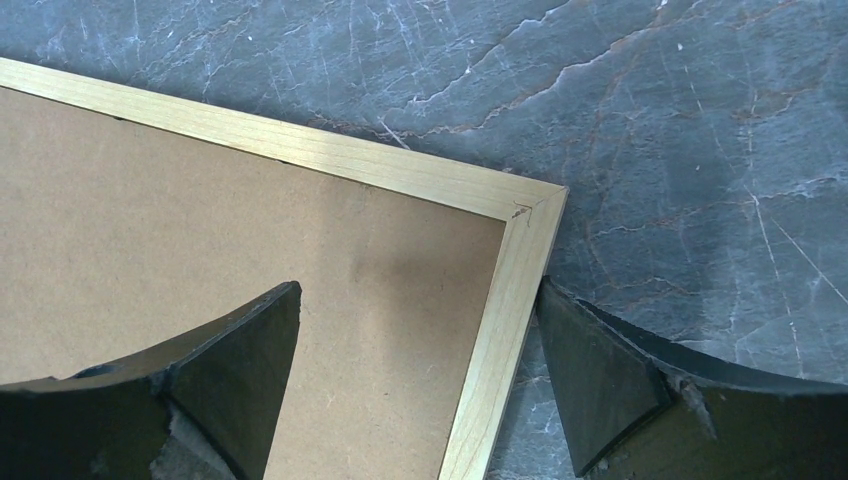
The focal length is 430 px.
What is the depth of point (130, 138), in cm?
21.3
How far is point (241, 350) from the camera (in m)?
0.100
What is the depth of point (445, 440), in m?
0.166
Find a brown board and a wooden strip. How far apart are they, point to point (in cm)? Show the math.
Brown board: at (160, 224), depth ~ 21.1 cm
Wooden strip: at (475, 189), depth ~ 15.4 cm
Offset in the image plane ~ 14.8 cm
Depth offset = 21.1 - 15.4 = 5.7 cm
Straight-line distance = sqrt(offset in the image plane**2 + depth offset**2) = sqrt(14.8**2 + 5.7**2) = 15.9 cm
